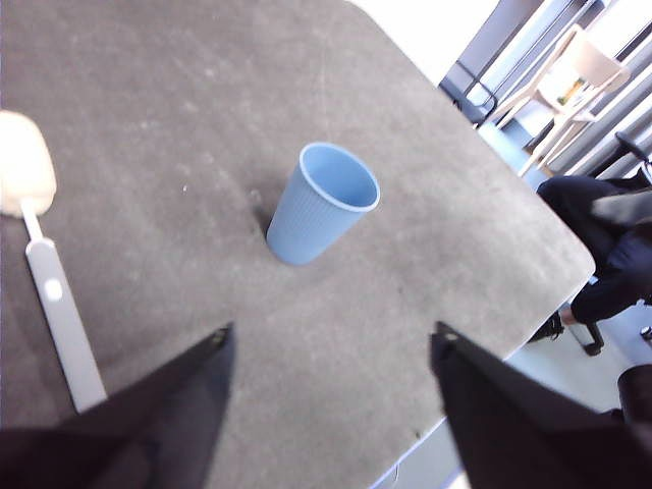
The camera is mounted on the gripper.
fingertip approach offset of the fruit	not in frame
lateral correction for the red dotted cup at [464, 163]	no red dotted cup in this image
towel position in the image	no towel in view
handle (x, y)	[64, 326]
